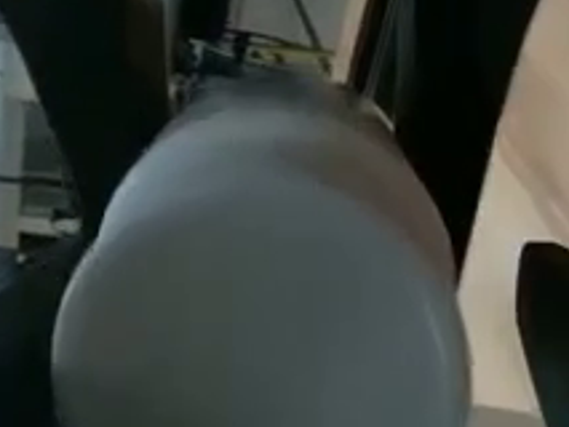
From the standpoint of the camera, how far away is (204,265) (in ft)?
0.235

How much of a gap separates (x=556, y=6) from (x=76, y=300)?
15.78 inches

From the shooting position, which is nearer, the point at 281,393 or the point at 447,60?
the point at 281,393

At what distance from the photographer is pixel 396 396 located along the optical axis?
75 mm

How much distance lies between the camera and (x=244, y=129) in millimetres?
81

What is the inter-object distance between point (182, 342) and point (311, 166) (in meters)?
0.018

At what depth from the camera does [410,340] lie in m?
0.074

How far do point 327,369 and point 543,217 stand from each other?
1.263ft

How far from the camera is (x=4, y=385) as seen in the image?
2.79 inches

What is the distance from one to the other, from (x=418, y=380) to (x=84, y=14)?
2.47 inches

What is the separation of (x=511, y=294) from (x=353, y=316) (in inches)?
16.21

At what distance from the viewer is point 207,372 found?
0.074 metres

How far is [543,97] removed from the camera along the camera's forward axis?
0.440 metres

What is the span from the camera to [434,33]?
4.29 inches

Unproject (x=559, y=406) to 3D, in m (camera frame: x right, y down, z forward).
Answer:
(0.030, 0.021, 0.099)

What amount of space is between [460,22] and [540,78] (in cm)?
35.4

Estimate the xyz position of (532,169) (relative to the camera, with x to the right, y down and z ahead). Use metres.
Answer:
(0.126, -0.023, 0.447)

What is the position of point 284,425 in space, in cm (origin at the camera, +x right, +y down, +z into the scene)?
(0.0, 1.8, 7.5)

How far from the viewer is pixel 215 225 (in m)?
0.071
